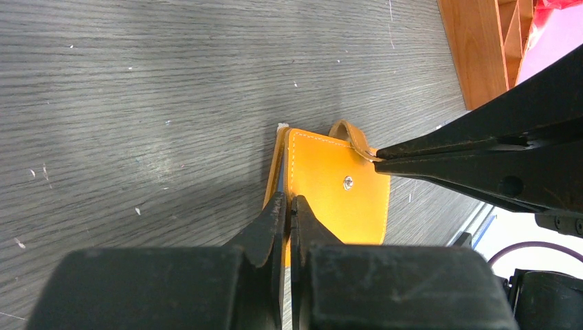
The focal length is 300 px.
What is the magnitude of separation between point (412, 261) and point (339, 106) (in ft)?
0.572

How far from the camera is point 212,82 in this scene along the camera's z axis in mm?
133

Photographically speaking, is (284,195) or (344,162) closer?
(284,195)

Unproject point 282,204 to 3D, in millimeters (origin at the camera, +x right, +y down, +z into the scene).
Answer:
(-4, 16, 130)

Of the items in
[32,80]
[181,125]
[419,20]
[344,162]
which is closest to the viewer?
[32,80]

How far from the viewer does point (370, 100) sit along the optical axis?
226 millimetres

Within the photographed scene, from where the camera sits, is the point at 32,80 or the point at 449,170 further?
the point at 449,170

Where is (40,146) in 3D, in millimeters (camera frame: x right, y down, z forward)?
(-79, -7, 93)

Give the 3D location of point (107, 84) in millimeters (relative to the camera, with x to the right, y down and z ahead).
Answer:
(-65, -29, 104)

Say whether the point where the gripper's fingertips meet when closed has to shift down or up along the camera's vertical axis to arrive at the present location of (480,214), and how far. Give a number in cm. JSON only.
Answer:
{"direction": "down", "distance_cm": 6.2}

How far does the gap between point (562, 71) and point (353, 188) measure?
11.0cm

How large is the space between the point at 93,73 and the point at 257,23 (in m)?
0.079

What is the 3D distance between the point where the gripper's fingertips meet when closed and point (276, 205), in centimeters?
2.3

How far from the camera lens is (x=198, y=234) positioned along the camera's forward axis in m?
0.134

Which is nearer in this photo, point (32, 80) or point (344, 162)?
point (32, 80)

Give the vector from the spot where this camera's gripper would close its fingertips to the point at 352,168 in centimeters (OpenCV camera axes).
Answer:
(3.9, -1.7, 2.9)

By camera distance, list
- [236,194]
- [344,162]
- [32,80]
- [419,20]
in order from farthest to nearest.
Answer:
[419,20], [344,162], [236,194], [32,80]

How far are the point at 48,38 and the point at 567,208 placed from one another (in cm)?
16.6

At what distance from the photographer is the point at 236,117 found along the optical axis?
0.143m

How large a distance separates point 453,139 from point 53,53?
15.3 centimetres

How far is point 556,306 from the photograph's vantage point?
28.1 cm

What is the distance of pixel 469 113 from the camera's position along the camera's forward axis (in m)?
0.124

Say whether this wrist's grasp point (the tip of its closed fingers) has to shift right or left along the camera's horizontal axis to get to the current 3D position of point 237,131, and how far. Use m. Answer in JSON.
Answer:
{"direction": "left", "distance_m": 0.024}

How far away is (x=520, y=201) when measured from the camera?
0.104m

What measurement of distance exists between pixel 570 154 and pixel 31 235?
0.167 m

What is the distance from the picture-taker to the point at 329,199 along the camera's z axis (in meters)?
0.167

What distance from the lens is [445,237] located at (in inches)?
14.99
